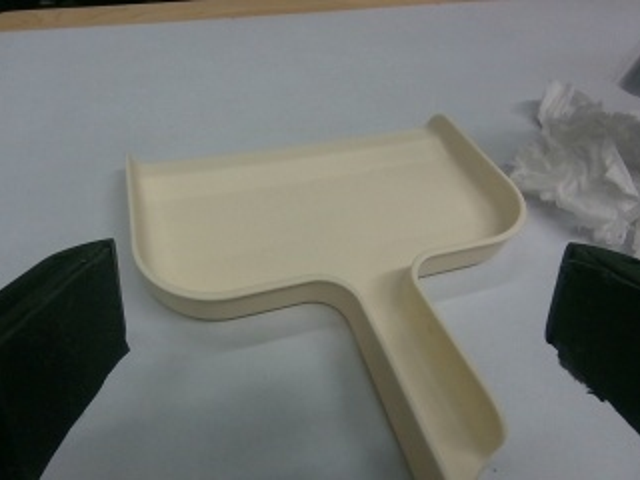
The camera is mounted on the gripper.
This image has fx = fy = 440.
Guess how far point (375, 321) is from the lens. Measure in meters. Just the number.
0.174

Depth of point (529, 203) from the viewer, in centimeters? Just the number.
23.4

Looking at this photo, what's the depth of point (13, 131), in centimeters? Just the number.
23.4

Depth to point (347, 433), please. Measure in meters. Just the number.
0.146

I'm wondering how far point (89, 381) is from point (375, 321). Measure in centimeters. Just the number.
11.7

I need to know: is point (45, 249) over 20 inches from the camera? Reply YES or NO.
NO

